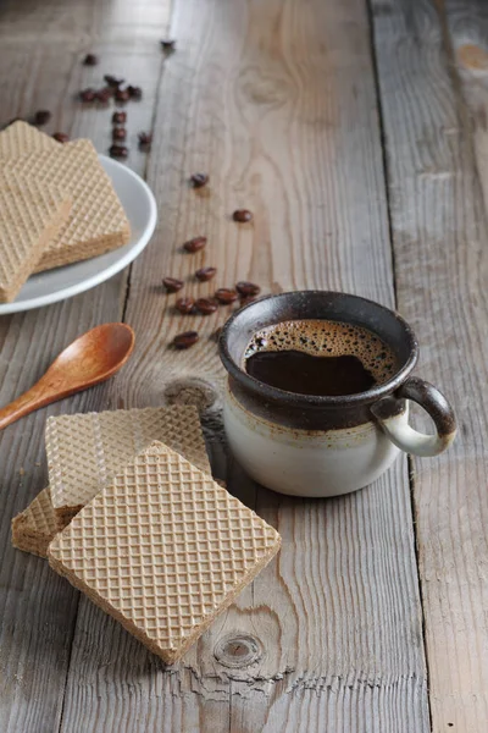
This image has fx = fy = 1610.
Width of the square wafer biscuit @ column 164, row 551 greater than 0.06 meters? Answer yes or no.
Yes
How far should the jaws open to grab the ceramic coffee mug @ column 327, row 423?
0.092 meters
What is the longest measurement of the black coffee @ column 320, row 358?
0.071 meters
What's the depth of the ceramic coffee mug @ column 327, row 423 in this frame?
0.715 meters
